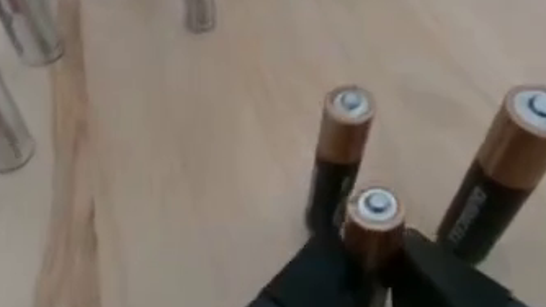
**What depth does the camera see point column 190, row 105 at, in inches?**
6.3 inches.

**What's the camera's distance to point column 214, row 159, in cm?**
14.6 centimetres.

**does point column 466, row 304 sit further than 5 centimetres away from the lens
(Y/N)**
Y.

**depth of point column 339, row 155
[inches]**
4.2 inches.

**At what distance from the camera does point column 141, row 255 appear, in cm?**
12.7 centimetres.

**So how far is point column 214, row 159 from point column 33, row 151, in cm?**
4.8 centimetres.

